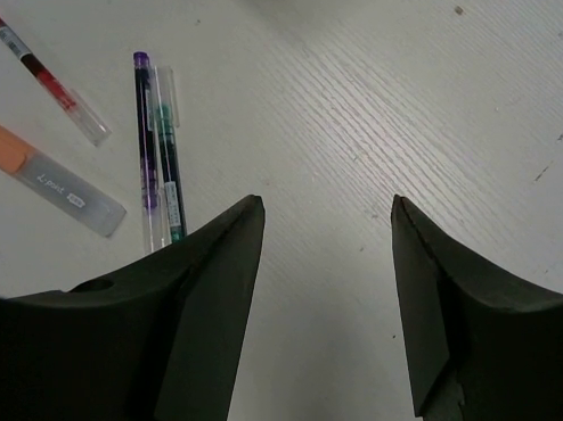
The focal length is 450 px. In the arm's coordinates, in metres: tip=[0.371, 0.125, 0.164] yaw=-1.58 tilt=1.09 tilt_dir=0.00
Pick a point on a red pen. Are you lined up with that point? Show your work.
Red pen: pixel (67, 99)
Where the gripper would land if lowered vertically: (342, 227)
Gap right in the image ≈ -0.195 m
Gap up in the image ≈ 0.087 m
Image right, in the arm's axes = (cos(yaw), sin(yaw)) = (cos(-1.58), sin(-1.58)) = (-0.009, -1.000)
Image up, in the arm's axes = (-sin(yaw), cos(yaw)) = (1.000, -0.009)
Move = gap right · image right + gap up · image up = -0.195 · (-0.009, -1.000) + 0.087 · (1.000, -0.009) = (0.089, 0.194) m
Target = tip + move = (0.371, 0.125) + (0.089, 0.194) = (0.460, 0.319) m
Distance to move = √(0.089² + 0.194²) = 0.213 m
Lined up (within 0.02 m)? 0.213 ≥ 0.02, so no
